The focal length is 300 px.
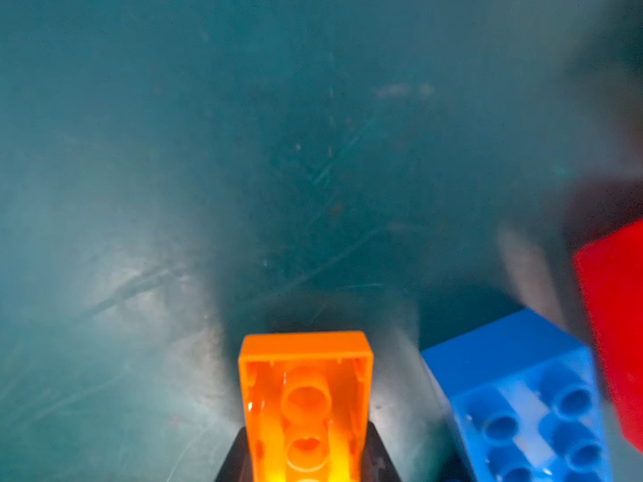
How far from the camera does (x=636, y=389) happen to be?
0.260 feet

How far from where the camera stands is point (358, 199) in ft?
0.247

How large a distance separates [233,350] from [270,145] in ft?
0.177

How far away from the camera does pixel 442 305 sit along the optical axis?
84 mm

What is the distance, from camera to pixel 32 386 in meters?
0.083

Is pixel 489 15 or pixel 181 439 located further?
pixel 181 439

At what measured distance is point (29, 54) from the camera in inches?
2.49

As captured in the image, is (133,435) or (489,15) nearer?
(489,15)

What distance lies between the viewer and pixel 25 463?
90 millimetres

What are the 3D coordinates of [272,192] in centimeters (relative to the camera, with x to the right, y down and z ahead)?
(-1.3, -1.1, 7.4)

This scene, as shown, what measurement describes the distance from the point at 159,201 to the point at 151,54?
0.030 m

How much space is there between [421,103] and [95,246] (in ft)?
0.284

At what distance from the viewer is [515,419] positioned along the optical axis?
0.068 metres

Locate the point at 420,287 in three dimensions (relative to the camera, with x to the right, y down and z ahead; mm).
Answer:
(26, 12, 82)

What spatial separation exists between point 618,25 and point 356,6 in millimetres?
54

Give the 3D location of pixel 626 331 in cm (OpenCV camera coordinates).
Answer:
(7.2, 2.0, 7.5)

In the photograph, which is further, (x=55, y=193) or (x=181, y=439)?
(x=181, y=439)

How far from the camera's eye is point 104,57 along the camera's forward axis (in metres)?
0.064

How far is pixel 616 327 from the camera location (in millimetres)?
78
